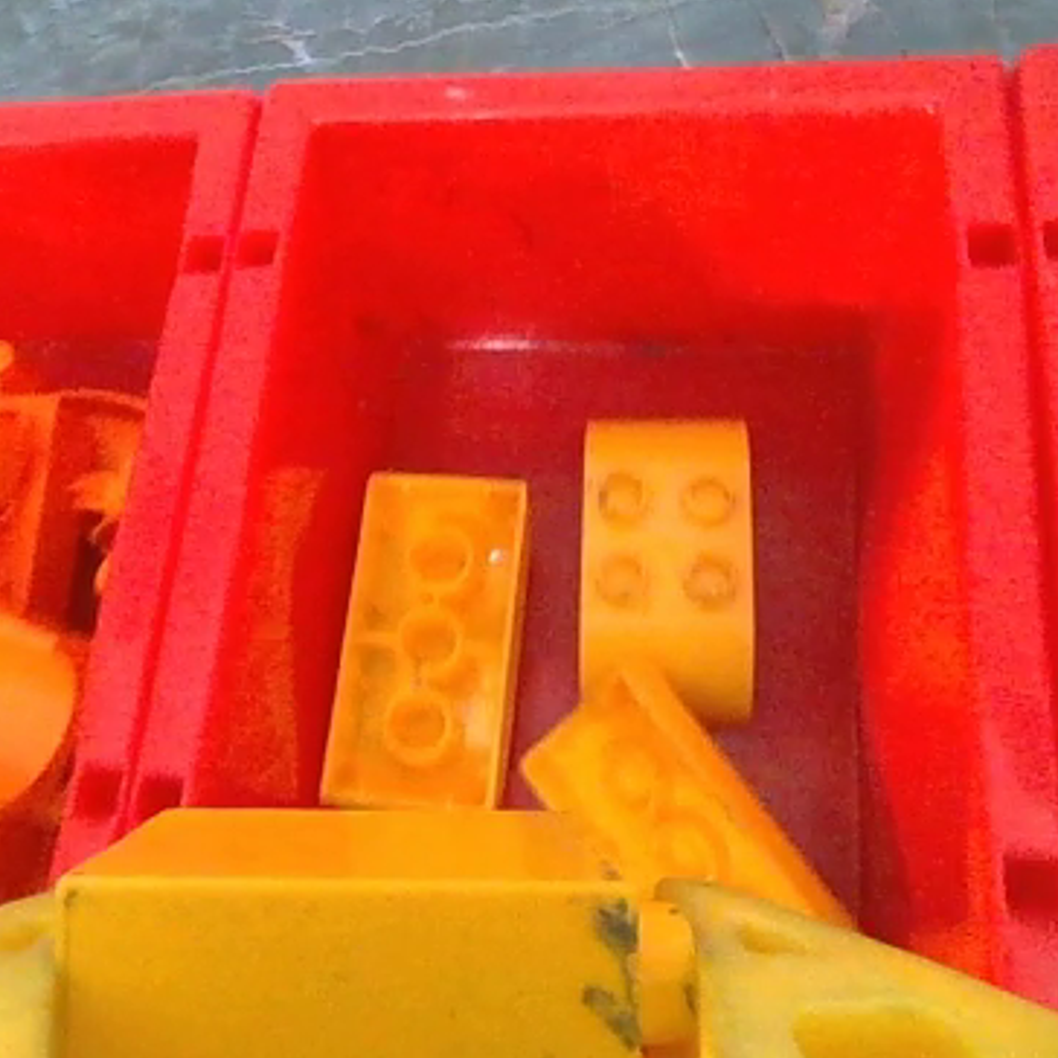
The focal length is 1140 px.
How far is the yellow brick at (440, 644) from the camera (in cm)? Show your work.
True span ≈ 3.2 cm
Edge pixels: (344, 634), (515, 652)
Apparent span = √((515 − 344)² + (652 − 634)²) = 172 px
Depth = focal length × true span / apparent span = 1140 × 3.2 / 172 = 21.2 cm
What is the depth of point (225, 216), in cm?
19.2
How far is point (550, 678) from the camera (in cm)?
23.0
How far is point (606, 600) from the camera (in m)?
0.212
